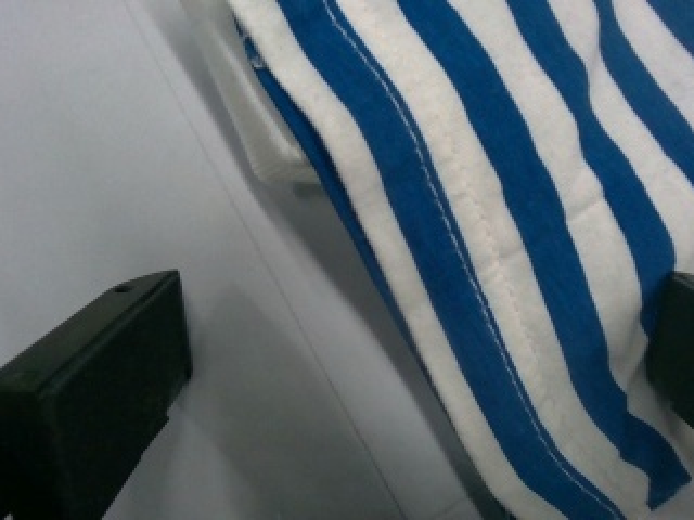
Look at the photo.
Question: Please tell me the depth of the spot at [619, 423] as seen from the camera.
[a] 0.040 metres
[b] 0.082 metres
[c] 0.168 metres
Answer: [b] 0.082 metres

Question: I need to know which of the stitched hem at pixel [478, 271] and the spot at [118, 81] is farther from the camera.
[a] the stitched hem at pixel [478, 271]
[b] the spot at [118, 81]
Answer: [b] the spot at [118, 81]

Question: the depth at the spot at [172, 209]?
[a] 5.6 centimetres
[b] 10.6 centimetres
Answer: [b] 10.6 centimetres

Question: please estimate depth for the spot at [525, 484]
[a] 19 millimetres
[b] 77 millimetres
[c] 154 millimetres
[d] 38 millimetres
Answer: [b] 77 millimetres

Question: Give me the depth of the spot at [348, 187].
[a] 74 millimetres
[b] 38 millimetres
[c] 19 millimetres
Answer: [a] 74 millimetres

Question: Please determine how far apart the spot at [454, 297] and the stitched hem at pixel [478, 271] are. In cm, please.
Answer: 0.6 centimetres

